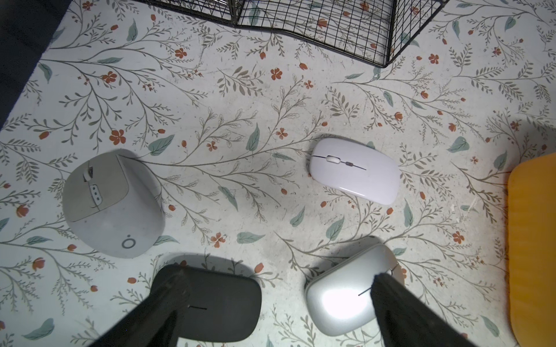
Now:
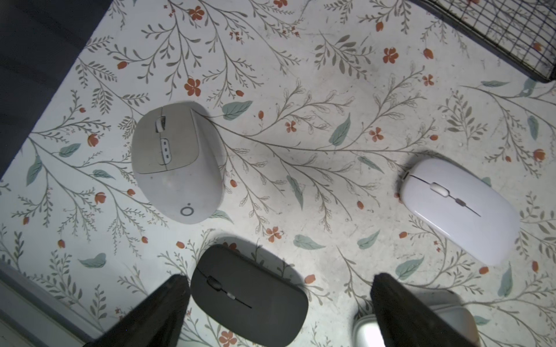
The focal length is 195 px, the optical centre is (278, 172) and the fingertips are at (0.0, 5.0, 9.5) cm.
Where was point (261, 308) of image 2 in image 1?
[217, 307]
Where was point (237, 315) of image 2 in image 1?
[196, 322]
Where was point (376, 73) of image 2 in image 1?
[269, 89]
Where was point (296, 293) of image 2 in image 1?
[248, 283]
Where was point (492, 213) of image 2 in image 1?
[374, 165]
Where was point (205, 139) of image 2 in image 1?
[136, 177]
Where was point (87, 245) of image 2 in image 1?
[30, 316]
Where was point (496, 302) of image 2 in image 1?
[406, 232]
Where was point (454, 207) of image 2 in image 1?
[347, 169]
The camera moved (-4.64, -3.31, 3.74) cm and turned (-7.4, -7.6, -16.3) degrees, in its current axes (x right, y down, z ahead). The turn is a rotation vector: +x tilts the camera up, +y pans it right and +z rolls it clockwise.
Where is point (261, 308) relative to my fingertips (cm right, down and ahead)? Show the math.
In image 1: (217, 307)
Lens distortion: small
Without the rotation = (217, 307) rotated by (7.4, 7.6, 16.3) degrees = (219, 252)
Disparity in y = 252 - 308 = -56 px
Pixels from centre = 252 - 172 = 80 px
Depth = (focal length * move down - pixels from centre * move ahead) / disparity = (195 * (-3.31) - 80 * 3.74) / (-56) = (-645.45 - 299.2) / (-56) = -944.65 / (-56) = 16.9 cm
Right of the camera ~ -1.4 cm
Down from the camera ~ 11.1 cm
From the fingertips = (right, down, depth) - fingertips = (-1.4, 11.1, 16.9) - (0.0, 5.0, 9.5) = (-1.4, 6.1, 7.4) cm
If I closed now, would that point be between the fingertips? no
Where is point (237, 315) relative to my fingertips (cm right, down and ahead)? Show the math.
In image 1: (196, 322)
Lens distortion: small
Without the rotation = (196, 322) rotated by (7.4, 7.6, 16.3) degrees = (199, 258)
Disparity in y = 258 - 315 = -57 px
Pixels from centre = 258 - 172 = 86 px
Depth = (focal length * move down - pixels from centre * move ahead) / disparity = (195 * (-3.31) - 86 * 3.74) / (-57) = (-645.45 - 321.64) / (-57) = -967.09 / (-57) = 17.0 cm
Right of the camera ~ -3.6 cm
Down from the camera ~ 11.7 cm
From the fingertips = (right, down, depth) - fingertips = (-3.6, 11.7, 17.0) - (0.0, 5.0, 9.5) = (-3.6, 6.7, 7.5) cm
If I closed now, would that point be between the fingertips? no
